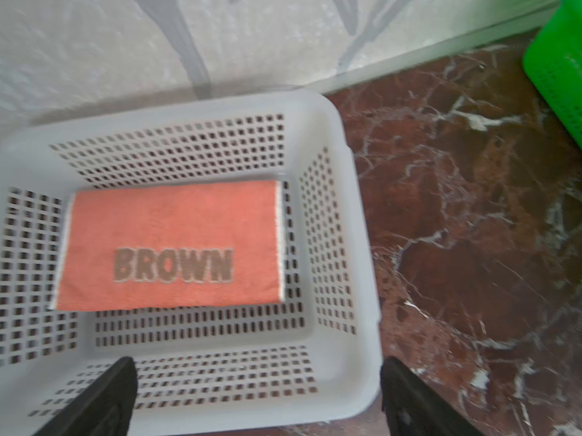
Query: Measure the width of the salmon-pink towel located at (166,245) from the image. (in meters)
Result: Roughly 0.137 m.
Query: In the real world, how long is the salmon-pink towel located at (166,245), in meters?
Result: Maybe 0.257 m.
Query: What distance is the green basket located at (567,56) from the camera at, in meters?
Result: 0.290 m, roughly.
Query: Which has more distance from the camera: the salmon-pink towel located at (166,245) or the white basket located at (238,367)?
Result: The salmon-pink towel is the farther one.
